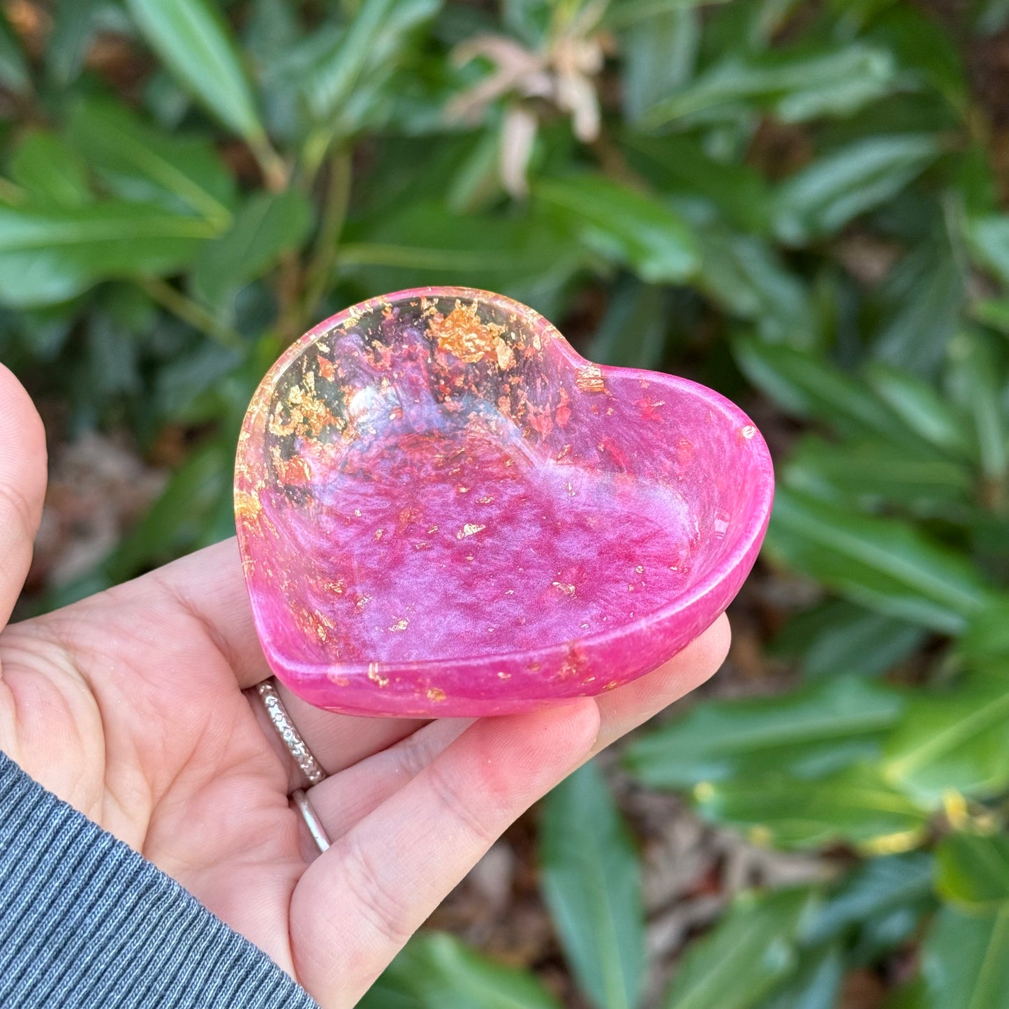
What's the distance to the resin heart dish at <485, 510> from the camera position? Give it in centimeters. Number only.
25.4
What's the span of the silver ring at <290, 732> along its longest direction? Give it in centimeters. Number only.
1.8
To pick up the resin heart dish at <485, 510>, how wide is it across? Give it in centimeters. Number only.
8.1
